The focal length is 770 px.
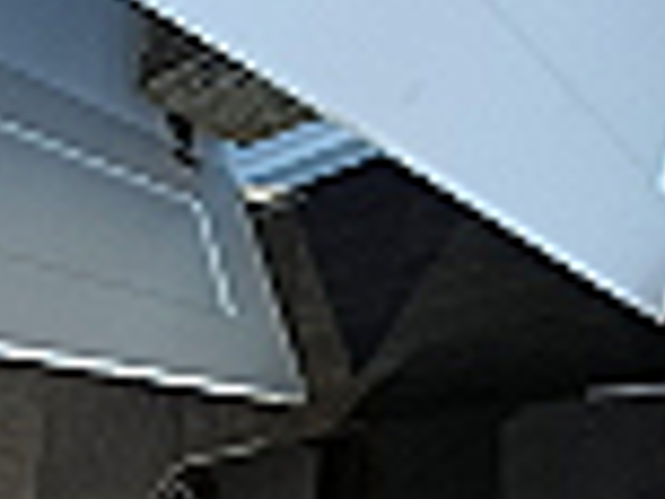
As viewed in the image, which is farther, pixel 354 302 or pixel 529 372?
pixel 354 302

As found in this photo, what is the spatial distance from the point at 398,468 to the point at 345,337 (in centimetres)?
38.4

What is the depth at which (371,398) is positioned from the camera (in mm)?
1026

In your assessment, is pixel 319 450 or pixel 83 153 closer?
pixel 319 450

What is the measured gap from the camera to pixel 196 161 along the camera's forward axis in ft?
3.733

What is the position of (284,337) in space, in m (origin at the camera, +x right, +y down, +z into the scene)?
(-0.066, 0.126, 1.110)

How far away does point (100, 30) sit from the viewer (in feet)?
3.504

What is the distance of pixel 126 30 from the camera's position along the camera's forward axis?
110.6 cm

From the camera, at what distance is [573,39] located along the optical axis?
51.2 cm

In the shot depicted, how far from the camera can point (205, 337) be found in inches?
38.90

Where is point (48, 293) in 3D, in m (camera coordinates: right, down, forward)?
(-0.295, 0.046, 0.834)

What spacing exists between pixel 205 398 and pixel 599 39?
86.2 centimetres

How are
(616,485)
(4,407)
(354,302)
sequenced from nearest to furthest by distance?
(616,485) → (354,302) → (4,407)

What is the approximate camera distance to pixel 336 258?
1.137 meters

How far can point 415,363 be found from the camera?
997mm

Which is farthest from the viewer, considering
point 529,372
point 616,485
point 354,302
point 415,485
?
point 354,302

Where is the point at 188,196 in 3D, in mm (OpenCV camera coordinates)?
(-197, -73, 1085)

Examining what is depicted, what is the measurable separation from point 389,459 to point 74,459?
784mm

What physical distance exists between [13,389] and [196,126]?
68.3 centimetres

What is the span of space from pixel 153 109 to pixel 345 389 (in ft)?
1.564

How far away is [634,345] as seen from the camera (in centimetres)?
81.9

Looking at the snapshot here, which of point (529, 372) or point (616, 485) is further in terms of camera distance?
point (529, 372)

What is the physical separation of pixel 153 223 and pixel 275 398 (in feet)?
0.928
